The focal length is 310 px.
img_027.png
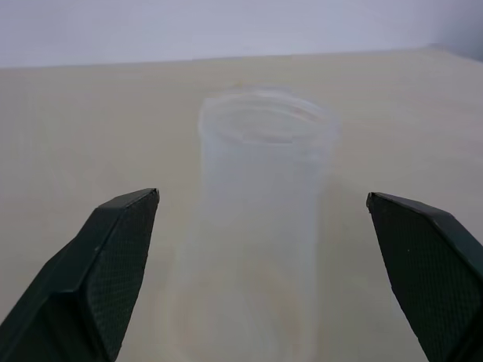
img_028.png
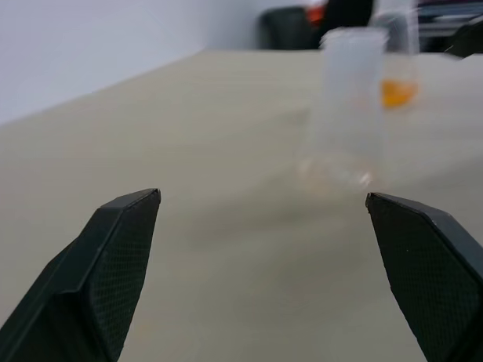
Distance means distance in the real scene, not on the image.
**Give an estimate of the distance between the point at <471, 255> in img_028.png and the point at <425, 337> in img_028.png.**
0.9 inches.

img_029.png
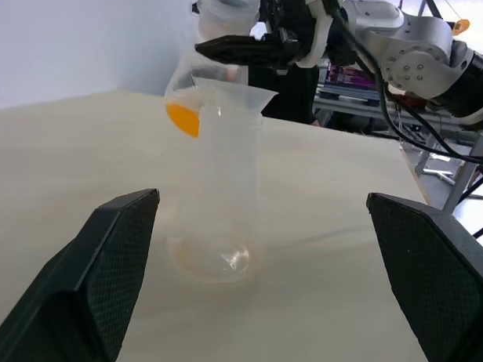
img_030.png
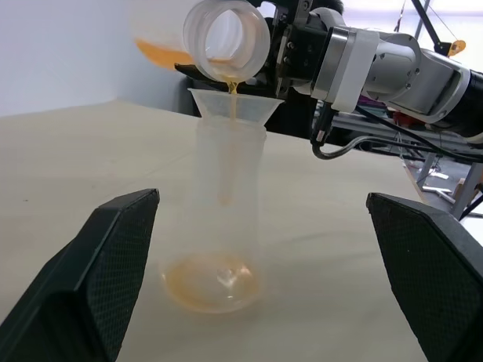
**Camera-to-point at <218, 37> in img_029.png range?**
9.9 inches.

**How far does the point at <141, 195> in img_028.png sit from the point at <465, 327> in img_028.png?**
3.3 inches.

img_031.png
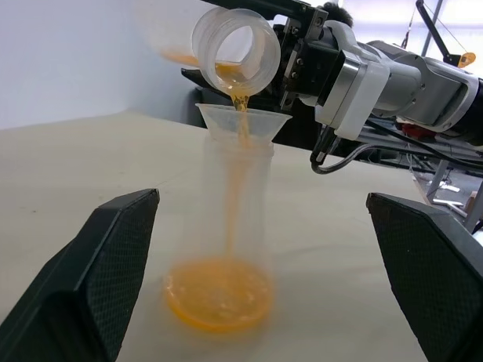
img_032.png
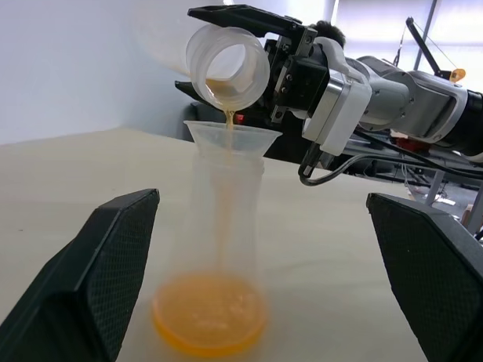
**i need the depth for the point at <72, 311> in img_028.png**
2.3 inches.

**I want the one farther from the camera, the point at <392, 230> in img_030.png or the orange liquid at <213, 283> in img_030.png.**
The orange liquid at <213, 283> in img_030.png.

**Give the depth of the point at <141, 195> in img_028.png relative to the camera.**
3.5 inches.

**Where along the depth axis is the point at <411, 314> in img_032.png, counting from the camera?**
2.9 inches.

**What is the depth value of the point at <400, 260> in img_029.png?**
3.2 inches.

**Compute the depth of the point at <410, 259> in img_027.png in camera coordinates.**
3.0 inches.

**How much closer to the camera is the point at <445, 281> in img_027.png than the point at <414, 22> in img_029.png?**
8.6 inches.

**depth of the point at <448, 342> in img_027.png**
2.5 inches.

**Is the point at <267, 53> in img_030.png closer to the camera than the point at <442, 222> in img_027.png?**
No.

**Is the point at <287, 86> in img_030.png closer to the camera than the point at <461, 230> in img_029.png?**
No.

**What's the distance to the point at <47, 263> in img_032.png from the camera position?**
2.4 inches.

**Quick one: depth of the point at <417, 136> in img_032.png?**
11.4 inches.

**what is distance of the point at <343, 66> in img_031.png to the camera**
7.1 inches.

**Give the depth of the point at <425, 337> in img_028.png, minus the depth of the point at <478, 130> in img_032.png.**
-8.1 inches.

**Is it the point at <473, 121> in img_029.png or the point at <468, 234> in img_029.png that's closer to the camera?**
The point at <468, 234> in img_029.png.

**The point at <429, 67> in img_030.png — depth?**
9.6 inches.

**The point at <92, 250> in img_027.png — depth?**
2.4 inches.

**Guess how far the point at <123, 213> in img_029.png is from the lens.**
2.9 inches.

